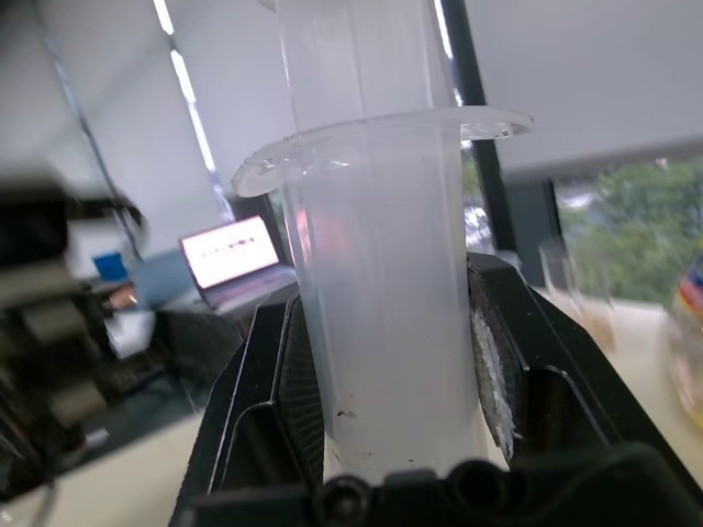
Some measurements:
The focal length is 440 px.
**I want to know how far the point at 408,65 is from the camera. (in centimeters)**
7.5 cm, roughly.

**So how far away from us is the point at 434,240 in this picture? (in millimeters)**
I'd say 76 mm.

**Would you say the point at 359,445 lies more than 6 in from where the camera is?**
No

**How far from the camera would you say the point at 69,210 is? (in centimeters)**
Roughly 18.1 cm from the viewpoint.

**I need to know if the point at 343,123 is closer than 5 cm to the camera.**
No

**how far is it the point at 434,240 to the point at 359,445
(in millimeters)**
41 mm or so.

